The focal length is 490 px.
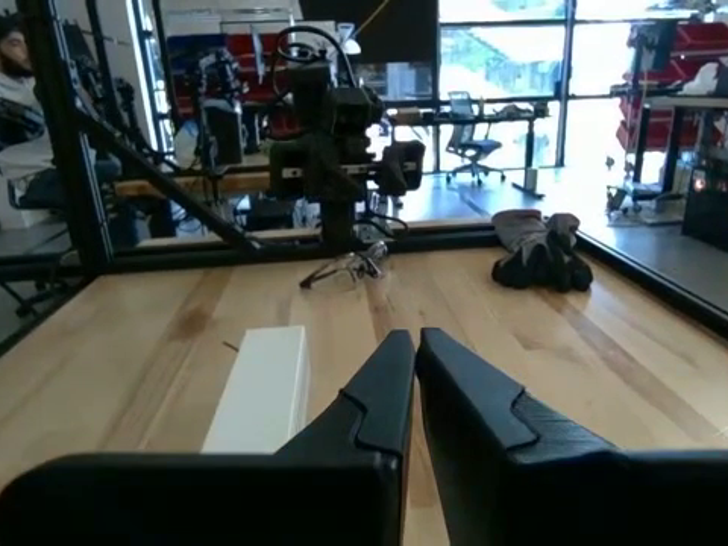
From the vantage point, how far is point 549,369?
428 mm

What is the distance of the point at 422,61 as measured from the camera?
3.45 m

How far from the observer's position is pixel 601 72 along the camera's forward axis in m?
3.59

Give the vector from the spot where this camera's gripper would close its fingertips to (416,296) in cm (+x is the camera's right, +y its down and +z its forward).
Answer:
(4.9, 1.0, 49.6)

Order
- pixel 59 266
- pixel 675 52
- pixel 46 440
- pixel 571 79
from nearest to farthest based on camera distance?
pixel 46 440
pixel 59 266
pixel 675 52
pixel 571 79

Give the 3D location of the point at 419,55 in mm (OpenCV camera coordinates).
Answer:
(389, -1523, 3434)

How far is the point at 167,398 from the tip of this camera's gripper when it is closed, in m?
0.38

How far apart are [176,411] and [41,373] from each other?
17.3 centimetres

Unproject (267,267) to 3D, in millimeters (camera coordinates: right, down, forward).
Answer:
(-142, -8, 741)

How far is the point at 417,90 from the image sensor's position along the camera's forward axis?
351.0 centimetres

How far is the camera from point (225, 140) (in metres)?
2.22

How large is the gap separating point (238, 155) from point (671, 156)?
2.73m

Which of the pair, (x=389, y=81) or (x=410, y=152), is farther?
(x=389, y=81)

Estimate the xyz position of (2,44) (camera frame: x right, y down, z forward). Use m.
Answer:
(-1.550, -0.979, 2.163)

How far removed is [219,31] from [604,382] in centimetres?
360.2

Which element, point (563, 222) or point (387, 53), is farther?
point (387, 53)

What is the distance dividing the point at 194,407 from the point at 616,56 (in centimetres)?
410.3

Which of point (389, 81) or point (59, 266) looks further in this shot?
point (389, 81)

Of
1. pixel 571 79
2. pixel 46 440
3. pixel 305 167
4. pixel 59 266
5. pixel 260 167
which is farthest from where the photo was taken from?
pixel 571 79

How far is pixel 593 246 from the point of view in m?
0.67

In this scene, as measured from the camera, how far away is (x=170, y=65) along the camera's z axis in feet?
10.99

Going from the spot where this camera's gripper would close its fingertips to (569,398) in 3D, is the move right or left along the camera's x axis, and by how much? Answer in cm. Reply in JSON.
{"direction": "right", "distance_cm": 15.0}

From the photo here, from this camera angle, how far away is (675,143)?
307.5cm

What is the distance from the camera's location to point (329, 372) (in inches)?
17.82

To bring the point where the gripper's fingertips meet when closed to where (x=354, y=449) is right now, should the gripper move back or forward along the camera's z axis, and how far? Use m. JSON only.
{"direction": "back", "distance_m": 0.050}

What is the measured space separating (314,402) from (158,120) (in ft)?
11.53

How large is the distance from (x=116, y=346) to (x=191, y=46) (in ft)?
11.12
